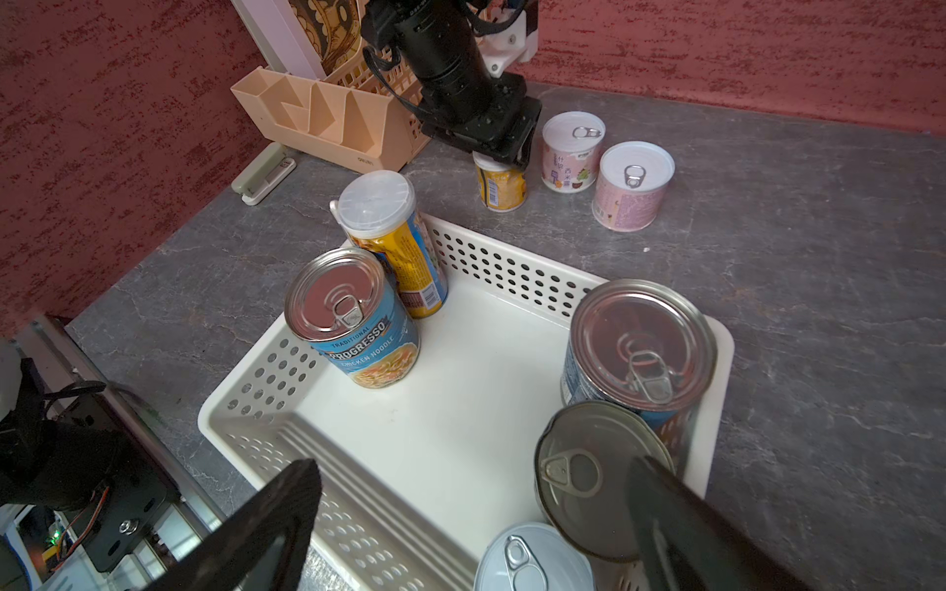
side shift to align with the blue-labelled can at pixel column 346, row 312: Left 9.8 centimeters
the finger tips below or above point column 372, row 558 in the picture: Above
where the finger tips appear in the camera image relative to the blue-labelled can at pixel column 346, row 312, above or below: Below
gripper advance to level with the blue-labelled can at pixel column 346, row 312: 16.6 centimeters
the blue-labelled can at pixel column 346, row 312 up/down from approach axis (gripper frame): Down 4.6 centimeters
